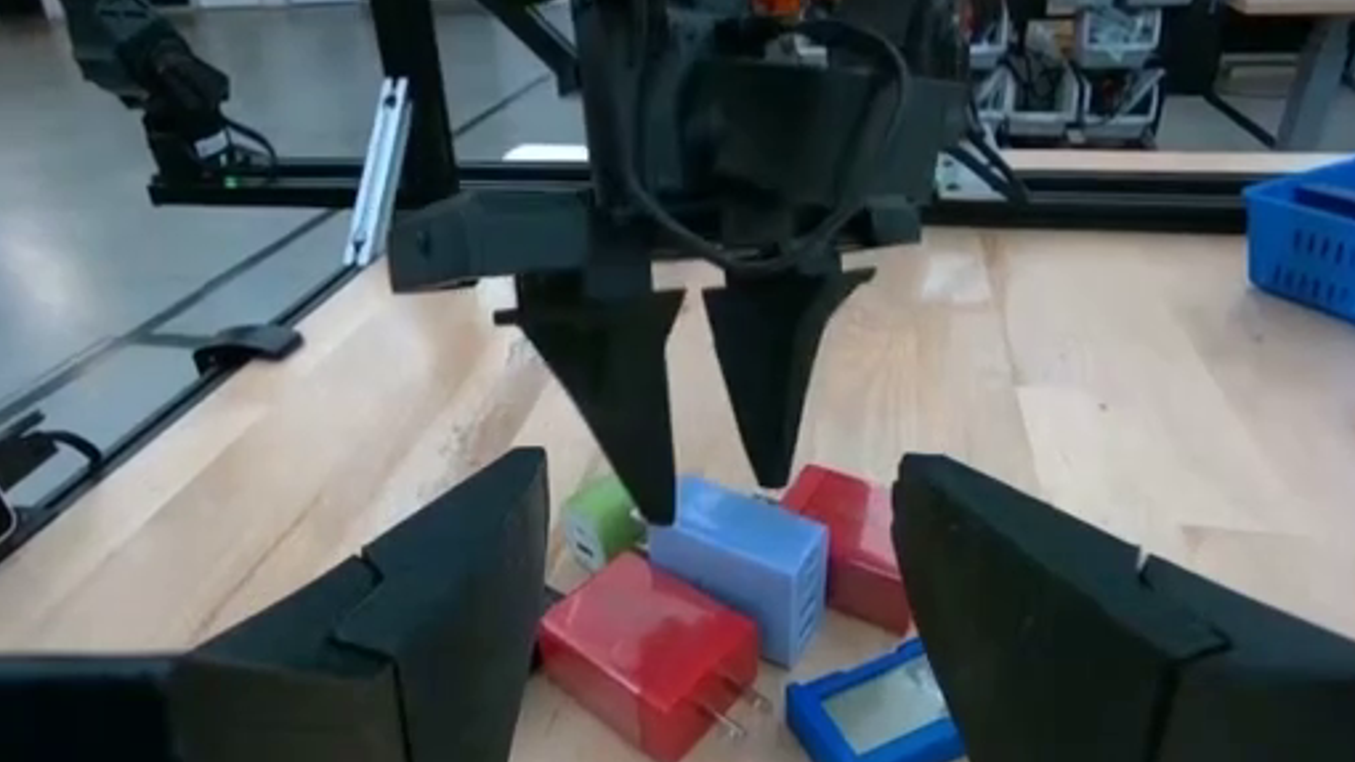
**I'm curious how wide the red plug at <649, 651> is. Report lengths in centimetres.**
6.1cm

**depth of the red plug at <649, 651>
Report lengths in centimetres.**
26.2cm

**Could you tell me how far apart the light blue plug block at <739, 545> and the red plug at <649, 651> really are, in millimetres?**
44mm

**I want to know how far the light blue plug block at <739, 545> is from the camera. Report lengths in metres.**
0.276m

